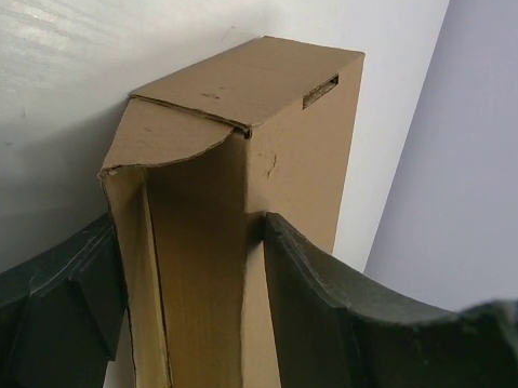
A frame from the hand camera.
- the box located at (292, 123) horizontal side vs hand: Right.
